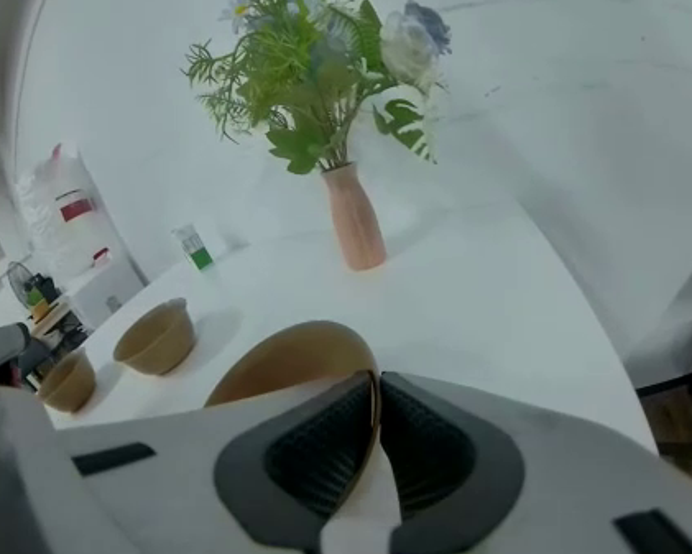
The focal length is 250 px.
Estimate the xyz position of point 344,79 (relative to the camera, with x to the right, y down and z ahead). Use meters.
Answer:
(-0.005, -0.151, 0.159)

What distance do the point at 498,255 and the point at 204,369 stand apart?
359mm

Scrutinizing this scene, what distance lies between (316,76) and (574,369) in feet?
0.932

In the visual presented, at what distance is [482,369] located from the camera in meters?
0.159

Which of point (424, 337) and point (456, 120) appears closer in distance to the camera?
point (424, 337)

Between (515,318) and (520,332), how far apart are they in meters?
0.017

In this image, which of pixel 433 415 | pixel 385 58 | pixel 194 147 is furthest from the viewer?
pixel 194 147

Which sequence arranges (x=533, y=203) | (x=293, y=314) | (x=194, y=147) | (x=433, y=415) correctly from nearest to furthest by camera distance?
(x=433, y=415) → (x=293, y=314) → (x=533, y=203) → (x=194, y=147)

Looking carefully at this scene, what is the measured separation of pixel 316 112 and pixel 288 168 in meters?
0.070

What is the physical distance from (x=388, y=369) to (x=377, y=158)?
33.0cm

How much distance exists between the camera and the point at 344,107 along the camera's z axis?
0.651ft

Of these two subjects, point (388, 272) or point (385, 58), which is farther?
point (388, 272)

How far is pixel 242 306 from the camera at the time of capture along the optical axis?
35.1cm

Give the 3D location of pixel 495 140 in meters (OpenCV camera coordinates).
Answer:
(0.222, -0.204, 0.300)

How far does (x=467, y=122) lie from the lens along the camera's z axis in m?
0.301

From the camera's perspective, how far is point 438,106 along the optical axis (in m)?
0.302

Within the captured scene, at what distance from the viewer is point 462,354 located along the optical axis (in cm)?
17.6

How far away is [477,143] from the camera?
31.3 cm

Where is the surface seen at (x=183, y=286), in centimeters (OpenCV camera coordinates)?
(-36.1, 2.6, 51.2)

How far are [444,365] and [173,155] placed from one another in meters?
0.706

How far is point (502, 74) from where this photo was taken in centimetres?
24.2

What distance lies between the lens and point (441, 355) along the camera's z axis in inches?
7.19
